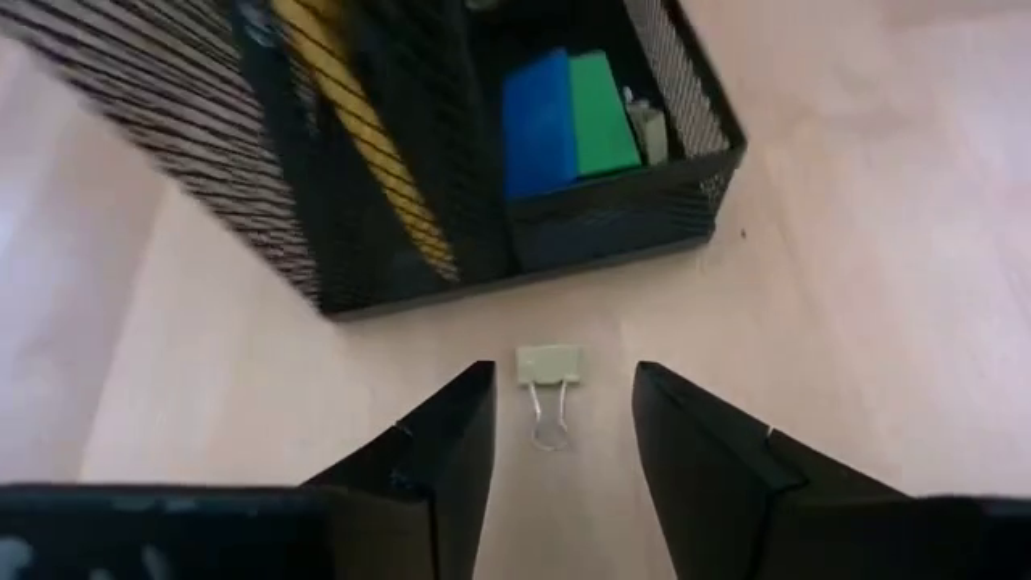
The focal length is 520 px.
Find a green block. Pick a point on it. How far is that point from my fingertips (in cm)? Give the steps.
Where the fingertips would meet: pixel (568, 387), depth ≈ 11.0 cm
Green block: pixel (606, 147), depth ≈ 14.7 cm
Ahead = object depth - fingertip depth = 14.7 - 11.0 = 3.7 cm
Right of the fingertips ≈ 1.4 cm
Down from the fingertips ≈ -6.1 cm
Straight-line distance = √(ahead² + right² + down²) = √(3.7² + 1.4² + (-6.1)²) = 7.3 cm
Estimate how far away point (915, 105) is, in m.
0.156
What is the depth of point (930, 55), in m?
0.164
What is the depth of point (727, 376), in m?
0.127
